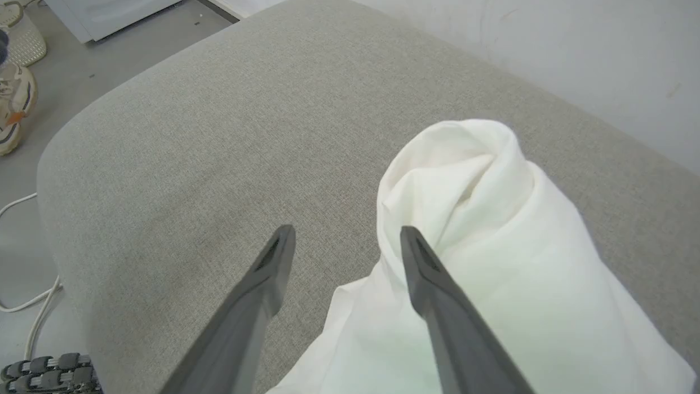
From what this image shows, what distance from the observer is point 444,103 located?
0.278 metres

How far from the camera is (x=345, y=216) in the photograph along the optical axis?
211 millimetres

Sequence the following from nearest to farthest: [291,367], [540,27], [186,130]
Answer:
[291,367] < [186,130] < [540,27]

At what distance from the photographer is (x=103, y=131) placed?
0.927 ft

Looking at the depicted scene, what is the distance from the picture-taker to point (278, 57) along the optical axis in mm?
336

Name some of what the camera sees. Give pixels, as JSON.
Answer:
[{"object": "shoe", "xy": [6, 109]}]

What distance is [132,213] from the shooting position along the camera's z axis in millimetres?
229

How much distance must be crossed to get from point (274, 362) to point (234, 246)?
3.35 inches

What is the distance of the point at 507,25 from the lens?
1.275 feet

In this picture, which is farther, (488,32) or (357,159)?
(488,32)

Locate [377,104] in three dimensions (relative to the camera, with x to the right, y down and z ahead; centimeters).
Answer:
(2.7, -9.3, 27.8)

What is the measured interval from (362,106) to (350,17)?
0.719 feet

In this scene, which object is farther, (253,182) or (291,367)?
(253,182)

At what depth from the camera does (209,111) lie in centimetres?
28.5

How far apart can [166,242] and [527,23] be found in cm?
49.7

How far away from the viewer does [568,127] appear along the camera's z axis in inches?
10.75

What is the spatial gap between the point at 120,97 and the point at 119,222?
0.174 m

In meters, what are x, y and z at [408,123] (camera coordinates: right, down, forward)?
(0.055, -0.069, 0.261)
